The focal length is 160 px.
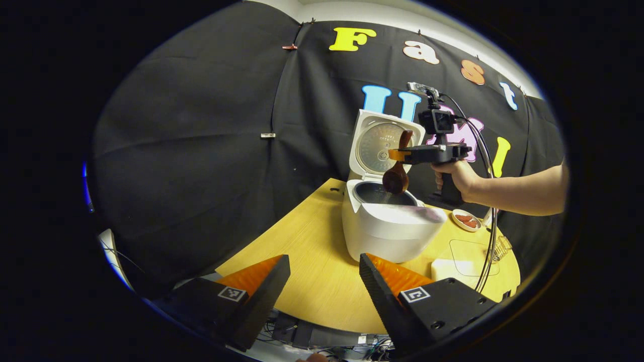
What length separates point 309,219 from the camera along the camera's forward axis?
542 mm

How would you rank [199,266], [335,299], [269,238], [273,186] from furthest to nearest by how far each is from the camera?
[273,186], [199,266], [269,238], [335,299]

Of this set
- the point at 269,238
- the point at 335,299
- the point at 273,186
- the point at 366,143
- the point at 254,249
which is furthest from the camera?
the point at 273,186

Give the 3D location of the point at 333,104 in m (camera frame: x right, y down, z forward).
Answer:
(0.062, -0.528, 0.831)

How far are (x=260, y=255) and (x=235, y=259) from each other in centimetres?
6.8

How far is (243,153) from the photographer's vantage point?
0.75 meters

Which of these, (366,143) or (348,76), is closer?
(366,143)

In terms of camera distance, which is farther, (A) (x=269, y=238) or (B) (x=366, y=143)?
(B) (x=366, y=143)

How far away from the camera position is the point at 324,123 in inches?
34.85

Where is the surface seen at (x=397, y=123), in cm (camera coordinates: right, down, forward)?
(24.0, -22.4, 44.4)

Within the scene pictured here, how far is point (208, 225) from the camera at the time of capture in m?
0.64

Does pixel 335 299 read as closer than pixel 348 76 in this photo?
Yes

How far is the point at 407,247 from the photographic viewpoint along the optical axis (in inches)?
12.59

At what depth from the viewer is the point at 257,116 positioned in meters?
0.75

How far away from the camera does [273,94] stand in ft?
2.51

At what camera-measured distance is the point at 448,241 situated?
0.46m

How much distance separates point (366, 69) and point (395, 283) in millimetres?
1070

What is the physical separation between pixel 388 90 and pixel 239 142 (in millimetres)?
876

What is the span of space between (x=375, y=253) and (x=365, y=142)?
382mm

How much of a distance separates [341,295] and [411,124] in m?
0.58

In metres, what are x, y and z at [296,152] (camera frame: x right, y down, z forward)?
(-0.164, -0.229, 0.966)

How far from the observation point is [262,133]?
82.2cm

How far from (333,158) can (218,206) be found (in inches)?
28.55
